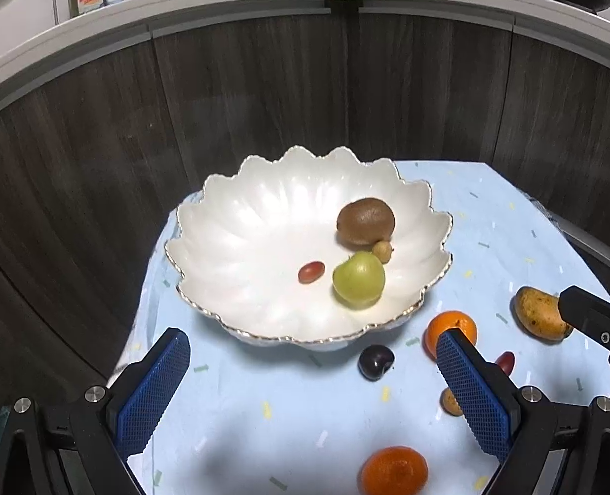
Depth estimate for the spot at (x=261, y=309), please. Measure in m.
0.28 m
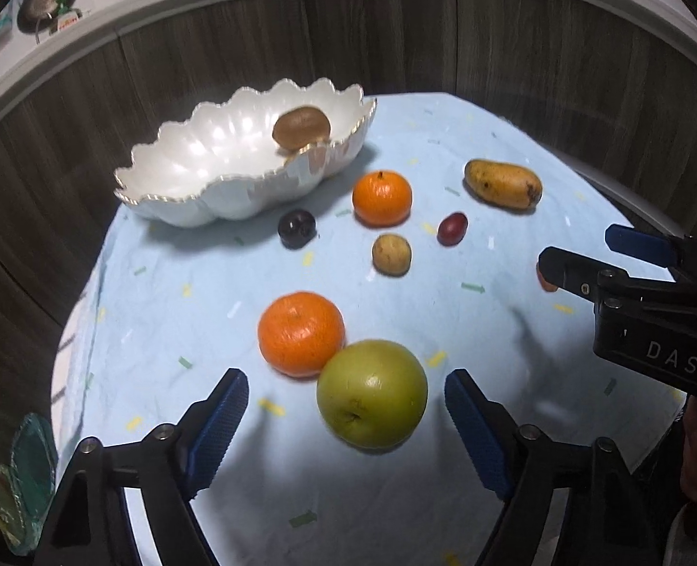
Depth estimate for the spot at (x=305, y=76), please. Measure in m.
0.62 m
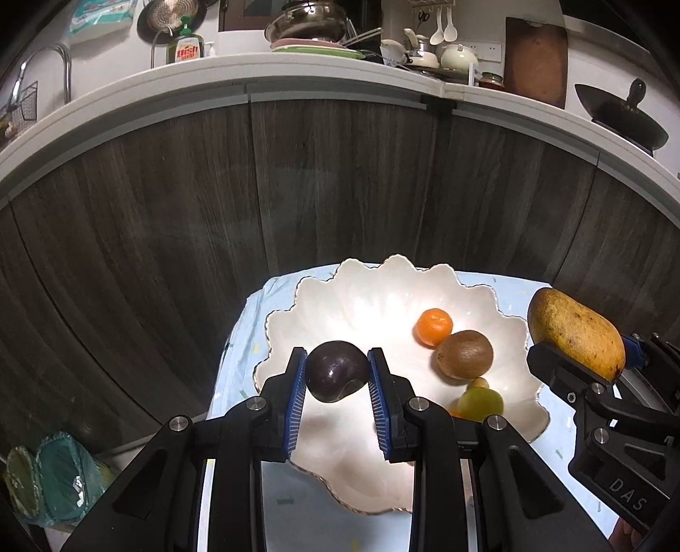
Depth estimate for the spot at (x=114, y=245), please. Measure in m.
0.27 m
